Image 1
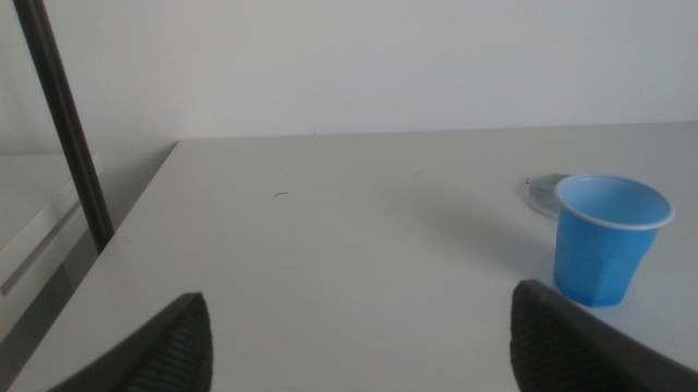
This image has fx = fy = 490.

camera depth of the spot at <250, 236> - 44.1 cm.
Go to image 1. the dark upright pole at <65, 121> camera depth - 40.0 cm.
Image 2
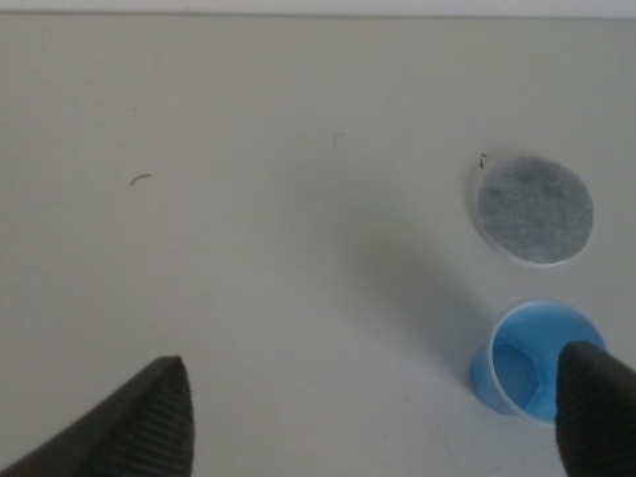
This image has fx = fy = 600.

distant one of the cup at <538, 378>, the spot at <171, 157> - The spot at <171, 157>.
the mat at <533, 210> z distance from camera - 44.8 cm.
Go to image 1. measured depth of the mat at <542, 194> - 48.9 cm.
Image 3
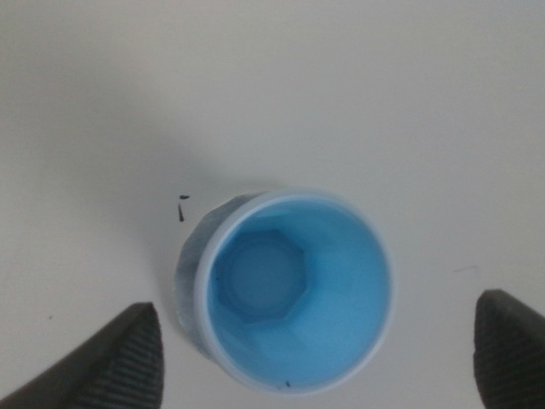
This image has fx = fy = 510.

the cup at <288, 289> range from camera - 24.0 cm.
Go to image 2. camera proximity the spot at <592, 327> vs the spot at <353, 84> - The spot at <592, 327>.
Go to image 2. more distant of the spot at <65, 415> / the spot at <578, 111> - The spot at <578, 111>.
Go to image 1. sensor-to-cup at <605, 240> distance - 31.5 cm.
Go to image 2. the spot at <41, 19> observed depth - 49.7 cm.
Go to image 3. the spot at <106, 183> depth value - 23.5 cm.
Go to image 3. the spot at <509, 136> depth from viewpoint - 28.0 cm.
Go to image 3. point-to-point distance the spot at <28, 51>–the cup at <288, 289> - 15.5 cm.
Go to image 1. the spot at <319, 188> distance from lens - 51.6 cm.
